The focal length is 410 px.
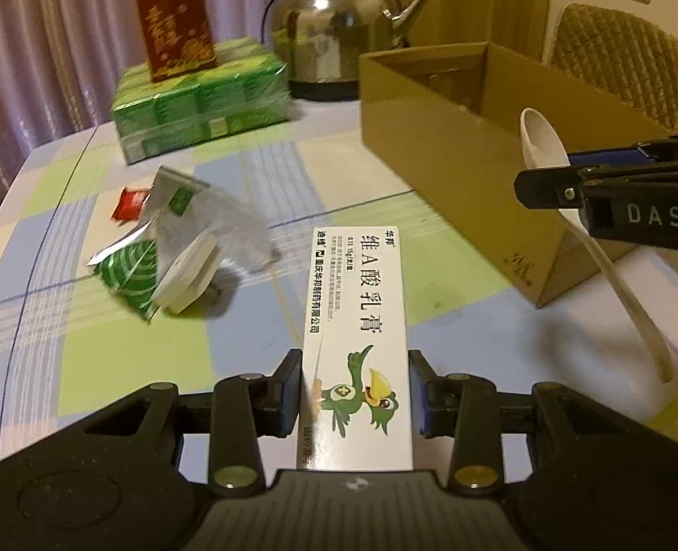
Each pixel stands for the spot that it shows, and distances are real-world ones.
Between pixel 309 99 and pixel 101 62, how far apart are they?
110.0 centimetres

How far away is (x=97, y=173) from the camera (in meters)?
0.538

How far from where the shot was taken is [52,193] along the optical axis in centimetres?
51.1

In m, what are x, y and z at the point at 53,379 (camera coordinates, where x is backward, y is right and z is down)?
(-0.293, -0.254, 0.094)

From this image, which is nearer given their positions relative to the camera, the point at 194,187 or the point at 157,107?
the point at 194,187

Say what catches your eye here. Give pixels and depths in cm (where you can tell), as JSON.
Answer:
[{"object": "clear plastic case", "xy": [241, 231]}, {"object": "open cardboard box", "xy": [453, 151], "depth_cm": 35.6}, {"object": "red carton", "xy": [175, 27], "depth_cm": 48.1}, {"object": "spoon", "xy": [544, 143], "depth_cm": 18.8}, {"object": "green shrink-wrapped pack", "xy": [199, 107], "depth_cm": 53.0}, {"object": "long white ointment box", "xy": [356, 327], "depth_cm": 14.9}]

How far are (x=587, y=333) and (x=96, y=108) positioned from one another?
1.645 metres

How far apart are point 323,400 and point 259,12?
5.201 ft

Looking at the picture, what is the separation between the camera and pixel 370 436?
0.412ft

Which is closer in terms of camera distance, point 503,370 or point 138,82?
point 503,370

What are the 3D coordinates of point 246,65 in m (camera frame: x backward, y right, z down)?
(-0.548, -0.142, -0.310)

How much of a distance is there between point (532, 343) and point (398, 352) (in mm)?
209

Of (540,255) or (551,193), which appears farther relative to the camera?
(540,255)

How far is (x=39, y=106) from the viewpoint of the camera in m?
1.141

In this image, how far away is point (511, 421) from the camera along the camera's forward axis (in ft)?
0.294

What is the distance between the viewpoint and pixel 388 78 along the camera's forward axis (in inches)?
16.15

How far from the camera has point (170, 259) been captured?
36.9 centimetres

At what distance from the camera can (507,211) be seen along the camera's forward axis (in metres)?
0.315
